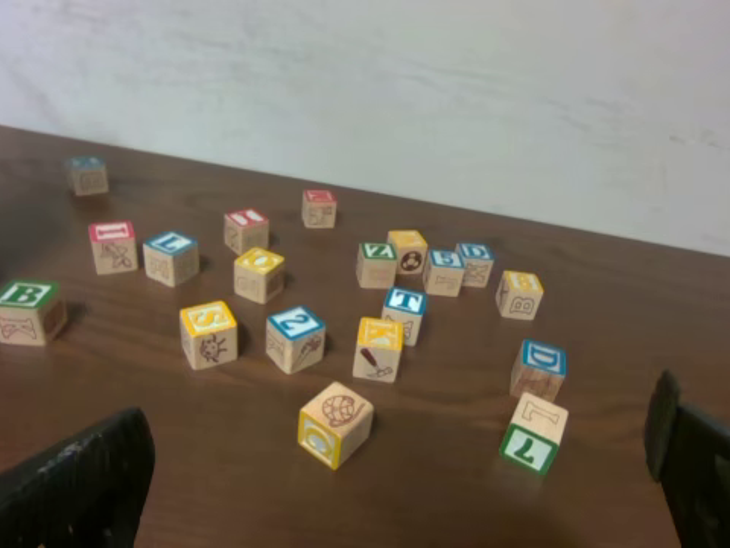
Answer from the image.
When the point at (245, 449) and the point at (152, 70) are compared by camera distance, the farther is the point at (152, 70).
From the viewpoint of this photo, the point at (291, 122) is 589 mm away.
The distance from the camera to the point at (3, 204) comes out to 477 mm.
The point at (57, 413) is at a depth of 291 mm.
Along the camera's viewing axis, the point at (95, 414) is 293 mm out.
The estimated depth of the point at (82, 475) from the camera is 75 mm.
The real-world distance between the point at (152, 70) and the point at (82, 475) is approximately 601 mm.
